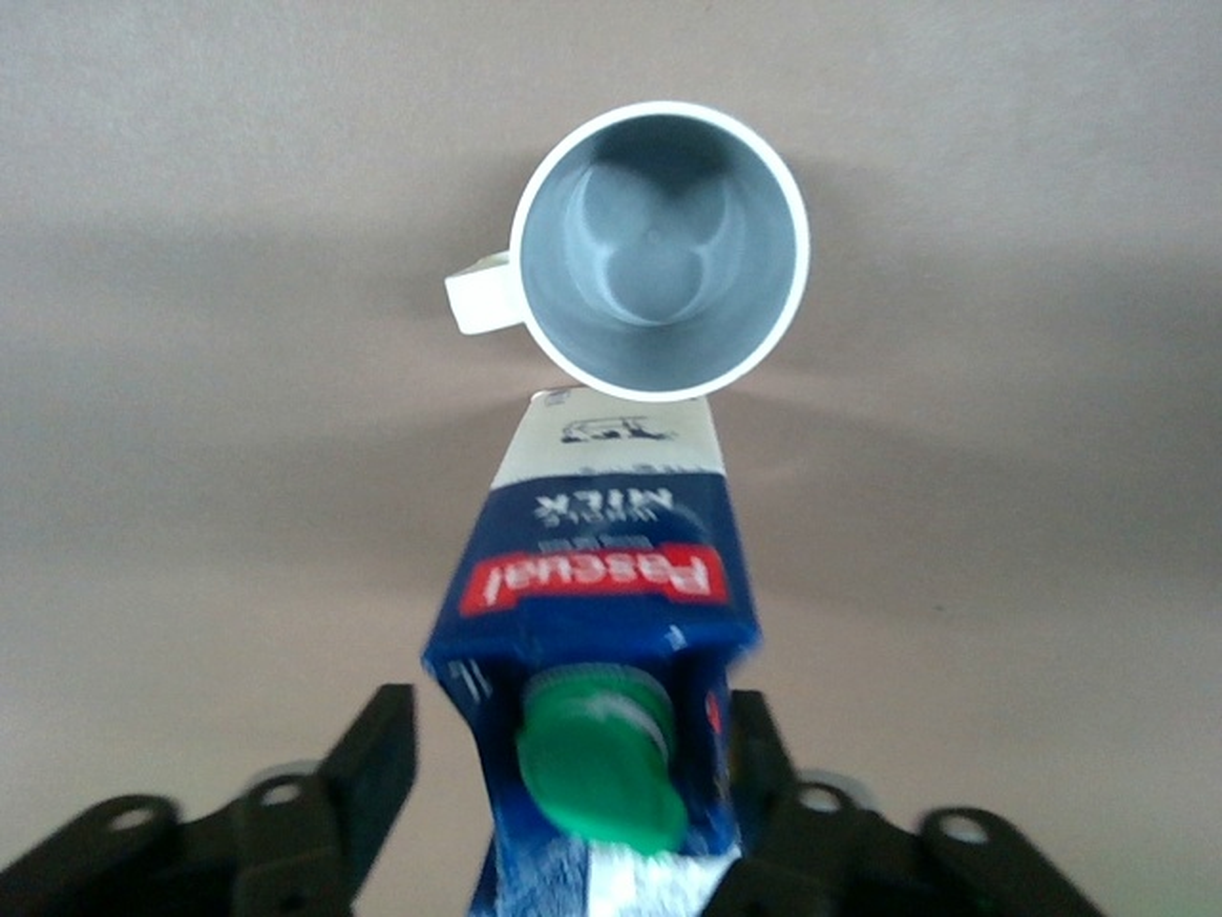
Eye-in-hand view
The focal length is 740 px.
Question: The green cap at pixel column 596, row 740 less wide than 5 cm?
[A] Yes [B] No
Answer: A

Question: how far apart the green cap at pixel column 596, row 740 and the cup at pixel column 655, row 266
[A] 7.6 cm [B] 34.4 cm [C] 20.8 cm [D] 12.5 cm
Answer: C

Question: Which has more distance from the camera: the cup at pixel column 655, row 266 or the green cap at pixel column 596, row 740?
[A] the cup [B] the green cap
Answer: A

